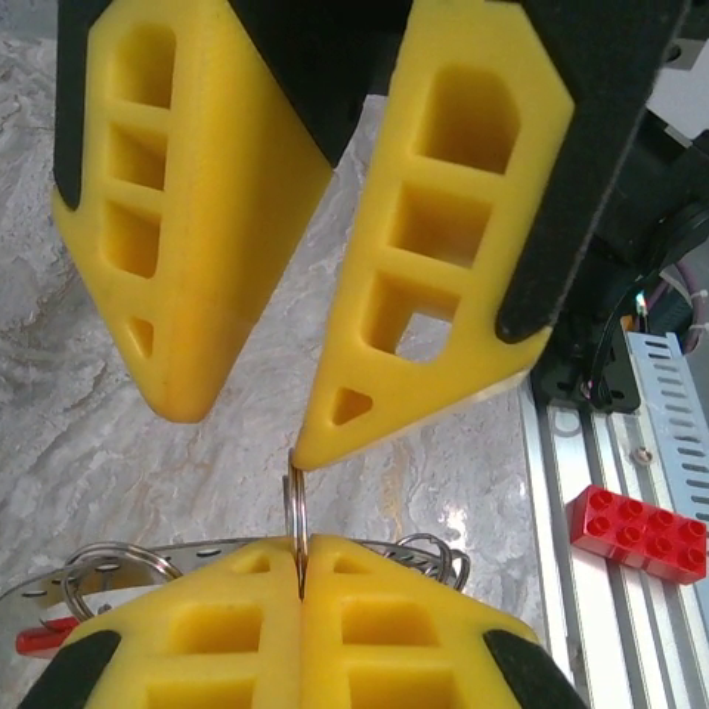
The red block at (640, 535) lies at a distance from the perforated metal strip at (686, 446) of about four inches.
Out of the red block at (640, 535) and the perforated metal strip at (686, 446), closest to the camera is the red block.
